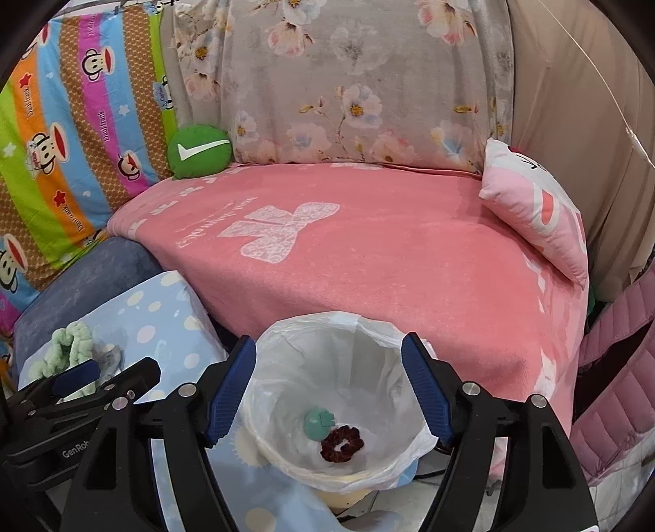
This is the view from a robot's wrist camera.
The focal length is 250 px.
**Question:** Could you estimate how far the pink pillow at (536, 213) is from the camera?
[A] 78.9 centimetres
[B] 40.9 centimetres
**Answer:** B

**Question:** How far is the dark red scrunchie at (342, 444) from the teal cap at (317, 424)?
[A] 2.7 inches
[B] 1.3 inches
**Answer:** A

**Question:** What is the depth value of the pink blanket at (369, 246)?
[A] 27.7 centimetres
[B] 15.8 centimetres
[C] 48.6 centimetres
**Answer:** C

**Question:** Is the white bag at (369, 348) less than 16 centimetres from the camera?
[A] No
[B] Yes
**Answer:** A

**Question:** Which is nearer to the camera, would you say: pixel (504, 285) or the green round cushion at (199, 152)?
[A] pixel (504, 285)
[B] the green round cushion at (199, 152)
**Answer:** A

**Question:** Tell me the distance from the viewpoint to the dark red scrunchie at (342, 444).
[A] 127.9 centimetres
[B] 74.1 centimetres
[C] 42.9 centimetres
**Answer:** C

